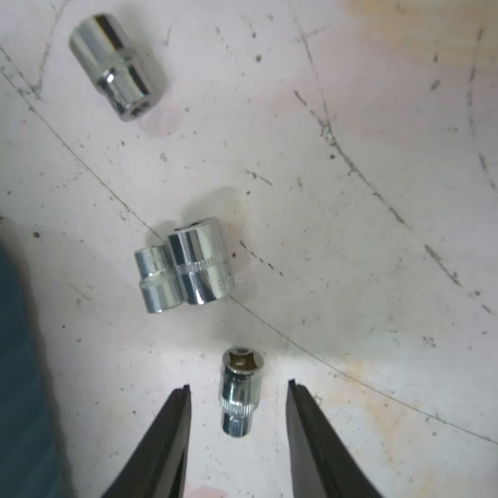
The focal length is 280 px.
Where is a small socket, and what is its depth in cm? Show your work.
Location: (235, 396)
Opposite edges: (220, 390), (259, 394)
Size in the image = √((259 − 220)² + (394 − 390)²) = 39 px
True size ≈ 1.5 cm
Depth = focal length × true size / size in the image = 280 × 1.5 / 39 = 10.8 cm
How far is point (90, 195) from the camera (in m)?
0.112
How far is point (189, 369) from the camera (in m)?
0.124
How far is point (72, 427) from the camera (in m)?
0.134
